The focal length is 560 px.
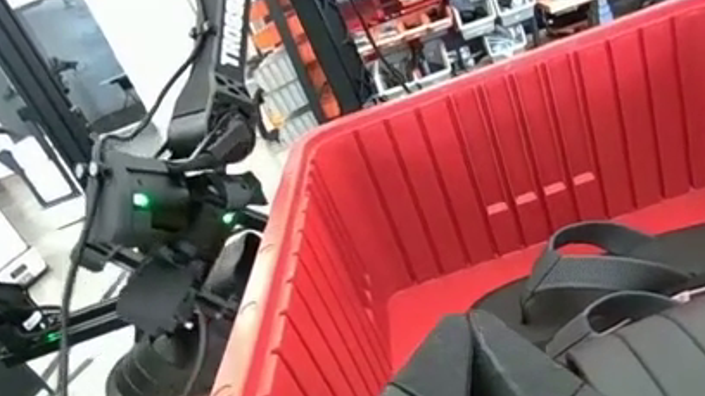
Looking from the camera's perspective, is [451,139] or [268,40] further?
[268,40]

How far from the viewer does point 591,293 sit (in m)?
0.461

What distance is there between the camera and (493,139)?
556mm

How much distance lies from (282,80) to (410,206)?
2275 mm

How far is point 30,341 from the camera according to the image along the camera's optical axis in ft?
2.790

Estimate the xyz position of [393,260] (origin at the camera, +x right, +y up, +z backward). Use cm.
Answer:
(4.5, -6.8, -61.0)

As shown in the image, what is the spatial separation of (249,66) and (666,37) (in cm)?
252.5

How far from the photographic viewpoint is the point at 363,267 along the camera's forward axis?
22.03 inches

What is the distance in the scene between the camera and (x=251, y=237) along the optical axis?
1.991ft

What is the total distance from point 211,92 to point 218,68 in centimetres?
3.0

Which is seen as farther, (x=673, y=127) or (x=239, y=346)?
(x=673, y=127)

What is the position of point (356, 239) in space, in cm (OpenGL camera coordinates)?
(0.5, -4.1, -55.5)

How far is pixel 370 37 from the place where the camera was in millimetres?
2272

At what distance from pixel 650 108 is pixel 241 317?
0.455 meters

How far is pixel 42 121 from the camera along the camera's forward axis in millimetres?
703

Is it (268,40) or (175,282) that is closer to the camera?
(175,282)

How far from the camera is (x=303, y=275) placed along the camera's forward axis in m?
0.350
